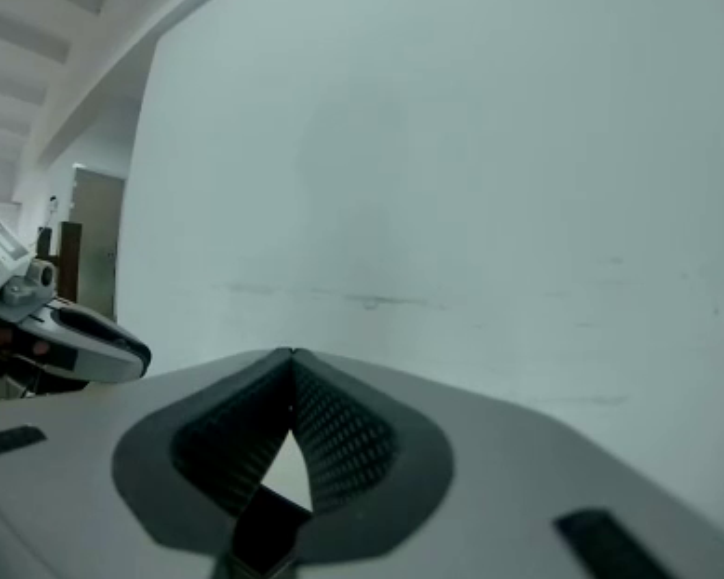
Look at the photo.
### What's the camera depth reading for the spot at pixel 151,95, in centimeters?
72.7 centimetres

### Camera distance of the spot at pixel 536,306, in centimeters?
40.4 centimetres

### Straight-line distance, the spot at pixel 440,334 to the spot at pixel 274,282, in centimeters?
32.3 centimetres

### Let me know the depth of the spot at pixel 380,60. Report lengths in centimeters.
43.8 centimetres

